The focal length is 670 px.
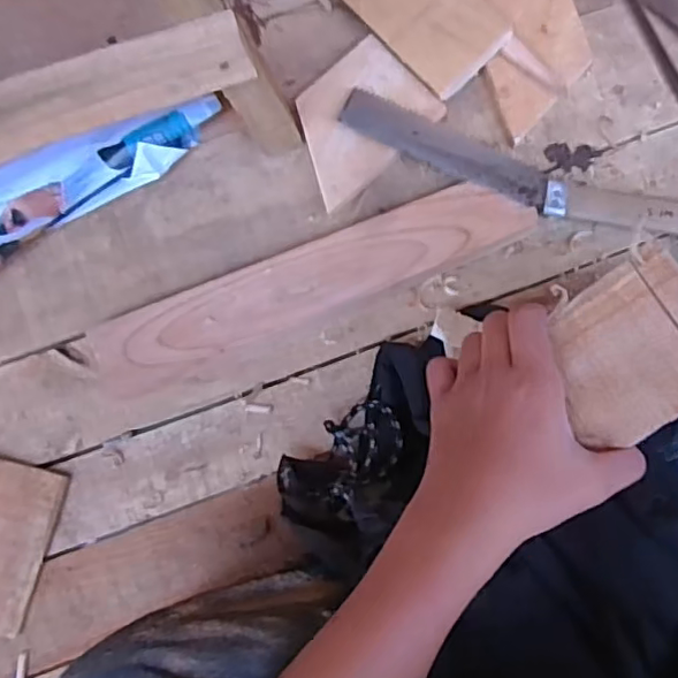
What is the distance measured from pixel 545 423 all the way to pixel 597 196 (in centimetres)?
31.6

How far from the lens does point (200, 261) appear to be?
0.607 metres

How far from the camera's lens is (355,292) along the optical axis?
566 mm

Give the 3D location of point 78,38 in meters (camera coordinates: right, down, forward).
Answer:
(-0.212, -0.253, 0.632)

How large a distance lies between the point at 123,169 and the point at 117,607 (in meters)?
0.360

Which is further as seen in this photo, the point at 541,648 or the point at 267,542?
the point at 267,542

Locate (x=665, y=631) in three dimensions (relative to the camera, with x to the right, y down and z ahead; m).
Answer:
(0.206, 0.184, 0.387)

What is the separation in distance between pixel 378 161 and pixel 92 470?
35.4 cm

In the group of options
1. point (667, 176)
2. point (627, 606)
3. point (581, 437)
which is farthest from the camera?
point (667, 176)

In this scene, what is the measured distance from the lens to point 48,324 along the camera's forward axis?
0.614 m

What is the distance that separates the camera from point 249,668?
37.3 centimetres

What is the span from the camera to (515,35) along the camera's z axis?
583 millimetres

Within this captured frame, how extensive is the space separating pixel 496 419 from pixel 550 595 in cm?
14.5

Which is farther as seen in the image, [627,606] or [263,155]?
[263,155]

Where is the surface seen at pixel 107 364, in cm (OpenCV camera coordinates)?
(-17.6, 2.2, 56.9)

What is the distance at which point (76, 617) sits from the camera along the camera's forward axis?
589 millimetres

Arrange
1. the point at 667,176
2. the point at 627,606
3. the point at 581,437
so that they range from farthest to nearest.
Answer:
1. the point at 667,176
2. the point at 627,606
3. the point at 581,437

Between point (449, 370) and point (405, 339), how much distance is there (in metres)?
0.198

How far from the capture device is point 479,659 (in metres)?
0.396

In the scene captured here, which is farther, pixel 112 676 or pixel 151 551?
pixel 151 551

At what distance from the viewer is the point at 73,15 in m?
0.635

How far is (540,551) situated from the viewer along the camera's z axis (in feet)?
1.303

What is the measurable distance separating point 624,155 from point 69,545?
586 millimetres
